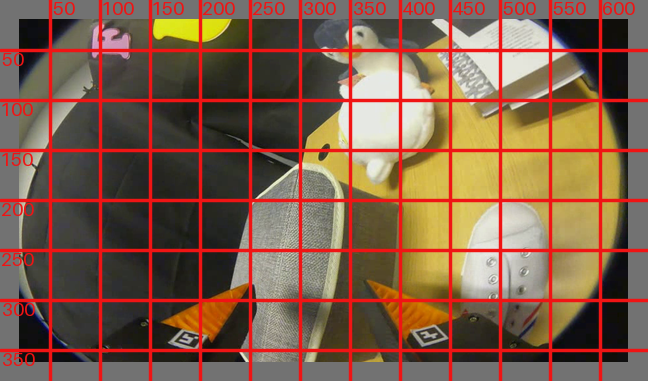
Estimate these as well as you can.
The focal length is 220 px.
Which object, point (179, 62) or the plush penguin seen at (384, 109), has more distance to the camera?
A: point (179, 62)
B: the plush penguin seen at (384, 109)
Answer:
A
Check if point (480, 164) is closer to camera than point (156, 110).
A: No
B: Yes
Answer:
B
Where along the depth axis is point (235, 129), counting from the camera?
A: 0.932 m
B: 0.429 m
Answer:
A
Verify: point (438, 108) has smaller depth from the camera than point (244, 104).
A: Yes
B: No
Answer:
A
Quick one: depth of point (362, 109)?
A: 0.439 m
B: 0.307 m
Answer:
B
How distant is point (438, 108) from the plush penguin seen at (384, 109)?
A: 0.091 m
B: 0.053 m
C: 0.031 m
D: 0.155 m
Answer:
D
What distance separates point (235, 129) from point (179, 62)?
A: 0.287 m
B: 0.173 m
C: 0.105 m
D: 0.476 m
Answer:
D
